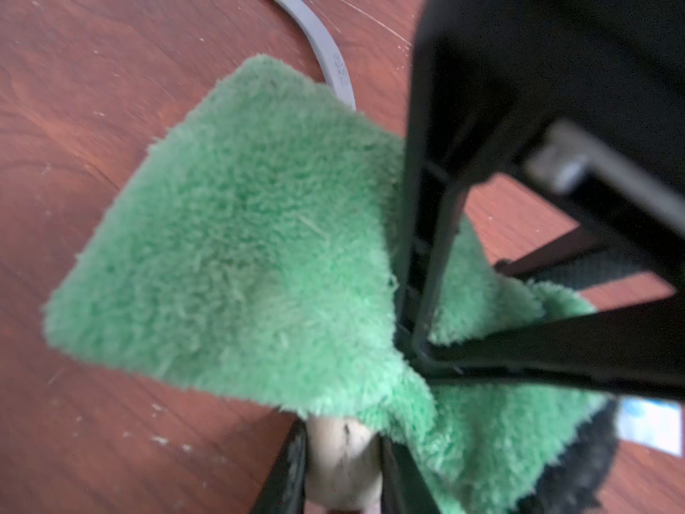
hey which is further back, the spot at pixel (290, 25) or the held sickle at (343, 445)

The farther one is the spot at pixel (290, 25).

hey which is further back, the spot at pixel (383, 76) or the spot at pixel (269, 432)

The farther one is the spot at pixel (383, 76).

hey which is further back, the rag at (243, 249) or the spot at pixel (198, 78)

The farther one is the spot at pixel (198, 78).

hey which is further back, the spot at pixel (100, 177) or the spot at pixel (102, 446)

The farther one is the spot at pixel (100, 177).

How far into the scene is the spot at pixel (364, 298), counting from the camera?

It's about 6.9 cm away.

